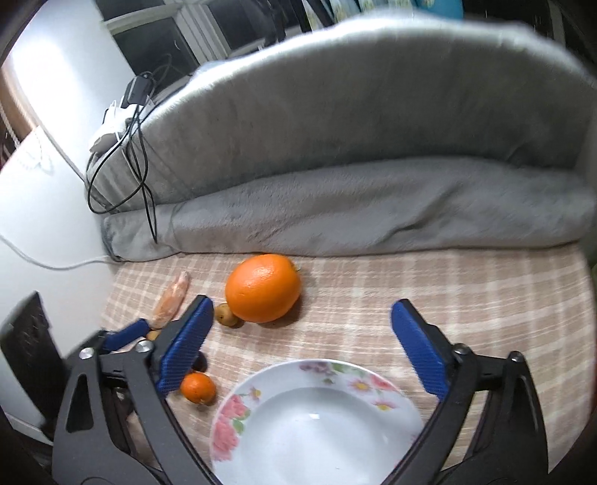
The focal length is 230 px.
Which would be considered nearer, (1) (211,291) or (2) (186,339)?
(2) (186,339)

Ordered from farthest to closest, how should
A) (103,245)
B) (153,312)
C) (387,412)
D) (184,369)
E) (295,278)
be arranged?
(103,245) → (153,312) → (295,278) → (387,412) → (184,369)

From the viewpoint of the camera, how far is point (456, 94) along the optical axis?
0.13 meters

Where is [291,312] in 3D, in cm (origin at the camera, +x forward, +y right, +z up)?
(22.5, -0.9, -7.7)

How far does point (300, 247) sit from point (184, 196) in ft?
0.66

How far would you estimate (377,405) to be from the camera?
5.02 inches

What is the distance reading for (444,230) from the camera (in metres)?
0.19

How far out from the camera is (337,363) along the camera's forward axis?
0.15 m

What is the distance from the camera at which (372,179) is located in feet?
0.65

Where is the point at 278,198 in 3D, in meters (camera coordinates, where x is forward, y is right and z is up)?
(0.236, -0.023, 0.039)

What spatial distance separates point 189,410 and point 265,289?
182 mm

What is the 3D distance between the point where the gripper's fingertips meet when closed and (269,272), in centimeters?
7.1

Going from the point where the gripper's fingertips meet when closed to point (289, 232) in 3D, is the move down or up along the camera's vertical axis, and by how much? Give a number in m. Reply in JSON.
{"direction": "up", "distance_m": 0.039}

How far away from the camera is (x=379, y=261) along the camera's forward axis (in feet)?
0.73

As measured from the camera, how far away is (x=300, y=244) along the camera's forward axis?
0.814ft

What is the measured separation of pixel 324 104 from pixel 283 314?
0.19 m

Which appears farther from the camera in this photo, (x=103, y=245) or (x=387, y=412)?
(x=103, y=245)

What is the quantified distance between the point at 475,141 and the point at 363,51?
0.13 metres

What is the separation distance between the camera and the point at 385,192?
0.649 feet

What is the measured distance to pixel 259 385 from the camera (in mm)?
162

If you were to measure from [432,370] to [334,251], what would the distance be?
0.584 feet

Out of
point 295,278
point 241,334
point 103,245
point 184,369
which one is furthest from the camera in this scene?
point 103,245

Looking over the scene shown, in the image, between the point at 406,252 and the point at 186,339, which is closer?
the point at 186,339

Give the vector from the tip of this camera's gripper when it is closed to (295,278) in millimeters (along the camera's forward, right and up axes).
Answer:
(73, -5, -2)

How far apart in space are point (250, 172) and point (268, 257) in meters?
0.11

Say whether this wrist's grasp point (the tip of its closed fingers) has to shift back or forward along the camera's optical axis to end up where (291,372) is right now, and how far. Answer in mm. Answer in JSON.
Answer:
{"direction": "forward", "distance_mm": 32}

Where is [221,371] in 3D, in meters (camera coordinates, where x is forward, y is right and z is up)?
(0.207, -0.085, -0.147)
